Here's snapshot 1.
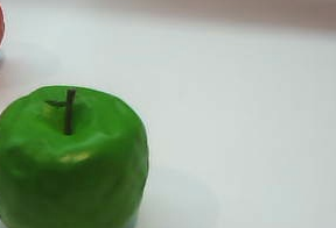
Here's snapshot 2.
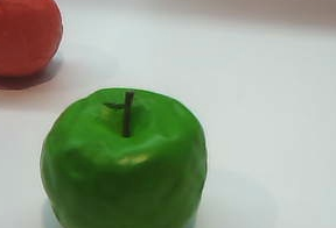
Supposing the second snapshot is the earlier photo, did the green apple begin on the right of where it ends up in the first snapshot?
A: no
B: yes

B

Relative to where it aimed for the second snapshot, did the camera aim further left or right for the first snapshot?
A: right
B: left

A

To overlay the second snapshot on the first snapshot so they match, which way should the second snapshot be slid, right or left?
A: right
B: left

B

